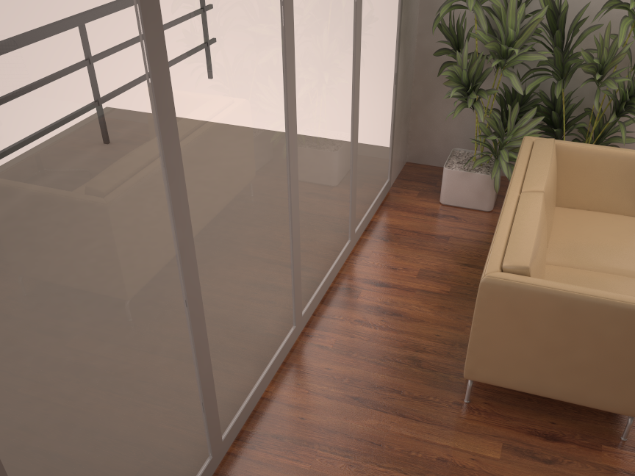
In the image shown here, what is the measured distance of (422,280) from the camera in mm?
4309

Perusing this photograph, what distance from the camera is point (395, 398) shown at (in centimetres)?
336

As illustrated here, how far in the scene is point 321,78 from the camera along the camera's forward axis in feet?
11.2

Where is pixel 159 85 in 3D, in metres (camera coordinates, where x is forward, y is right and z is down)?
(2.05, -0.48, -0.46)

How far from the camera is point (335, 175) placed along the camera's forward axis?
3940 mm

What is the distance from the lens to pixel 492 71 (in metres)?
5.30

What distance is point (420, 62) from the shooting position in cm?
547

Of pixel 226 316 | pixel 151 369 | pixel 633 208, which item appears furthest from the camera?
pixel 633 208

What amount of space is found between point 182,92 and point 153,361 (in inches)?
36.1

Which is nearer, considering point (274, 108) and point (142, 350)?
point (142, 350)

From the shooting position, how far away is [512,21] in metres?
4.29

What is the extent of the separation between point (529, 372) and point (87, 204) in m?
2.21

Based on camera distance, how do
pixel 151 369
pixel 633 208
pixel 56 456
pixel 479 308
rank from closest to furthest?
pixel 56 456
pixel 151 369
pixel 479 308
pixel 633 208

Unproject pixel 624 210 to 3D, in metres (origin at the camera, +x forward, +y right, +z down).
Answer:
(4.23, 2.00, -0.18)

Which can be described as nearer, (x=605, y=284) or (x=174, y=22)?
(x=174, y=22)

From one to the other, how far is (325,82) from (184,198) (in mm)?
1464

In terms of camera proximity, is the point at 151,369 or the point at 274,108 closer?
the point at 151,369

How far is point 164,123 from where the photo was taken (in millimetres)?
2108

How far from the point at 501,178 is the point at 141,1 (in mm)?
4260

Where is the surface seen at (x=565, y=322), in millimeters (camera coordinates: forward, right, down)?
(2883, 1121, 382)

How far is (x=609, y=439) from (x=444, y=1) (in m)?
3.53

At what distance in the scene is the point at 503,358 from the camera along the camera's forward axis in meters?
3.10

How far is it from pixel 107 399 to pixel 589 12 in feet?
14.5
